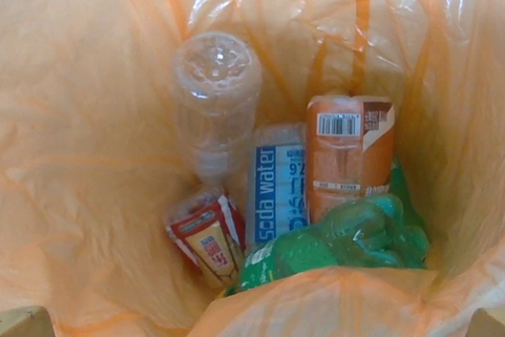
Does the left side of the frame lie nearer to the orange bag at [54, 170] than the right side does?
yes

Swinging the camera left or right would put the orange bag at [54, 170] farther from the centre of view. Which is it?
right

